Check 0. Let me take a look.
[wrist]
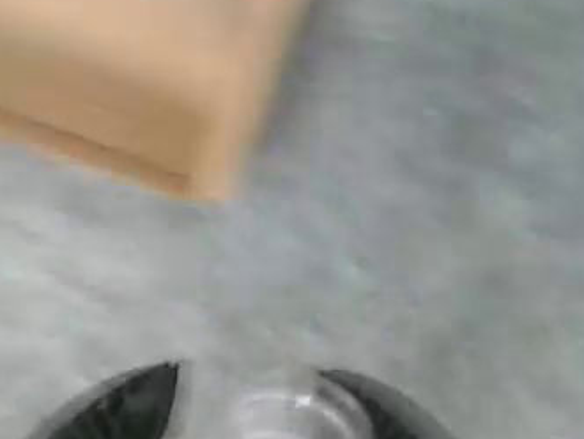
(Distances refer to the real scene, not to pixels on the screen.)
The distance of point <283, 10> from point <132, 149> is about 6 centimetres.
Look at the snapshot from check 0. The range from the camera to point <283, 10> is 25 centimetres.
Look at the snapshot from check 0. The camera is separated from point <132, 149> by 25 centimetres.
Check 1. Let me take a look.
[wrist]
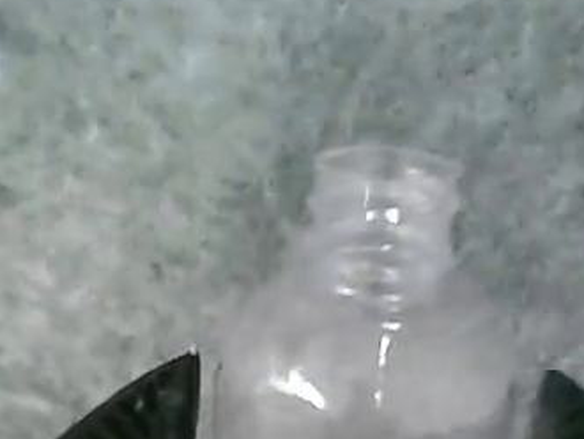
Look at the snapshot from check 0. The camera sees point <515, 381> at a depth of 27 centimetres.
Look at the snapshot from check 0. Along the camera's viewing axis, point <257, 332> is 26 centimetres out.
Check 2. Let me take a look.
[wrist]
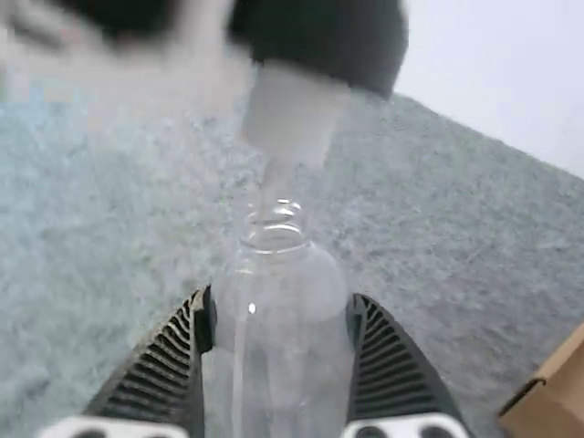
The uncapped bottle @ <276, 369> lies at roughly 13 centimetres from the camera.
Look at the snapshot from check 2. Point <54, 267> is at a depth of 27 centimetres.
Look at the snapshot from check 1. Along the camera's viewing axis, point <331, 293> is 12 centimetres out.
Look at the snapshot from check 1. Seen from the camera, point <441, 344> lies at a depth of 13 centimetres.
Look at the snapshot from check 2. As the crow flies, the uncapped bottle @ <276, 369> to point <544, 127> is 46 centimetres.
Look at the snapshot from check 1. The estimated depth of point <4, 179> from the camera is 13 centimetres.
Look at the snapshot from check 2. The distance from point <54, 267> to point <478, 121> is 46 centimetres.
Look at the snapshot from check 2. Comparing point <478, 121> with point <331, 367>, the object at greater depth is point <478, 121>.
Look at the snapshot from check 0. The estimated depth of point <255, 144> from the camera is 25 centimetres.
